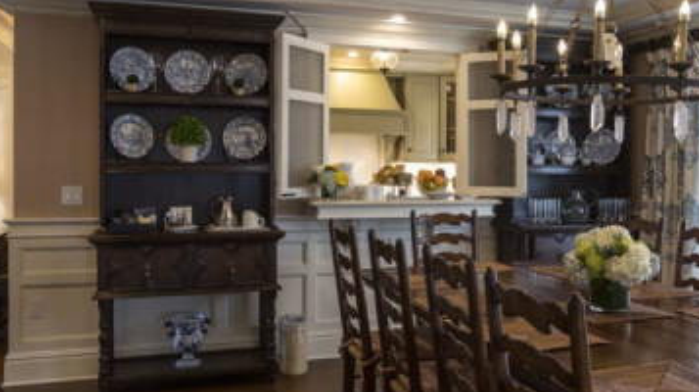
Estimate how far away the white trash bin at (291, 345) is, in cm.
493.0
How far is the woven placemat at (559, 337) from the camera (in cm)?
260.4
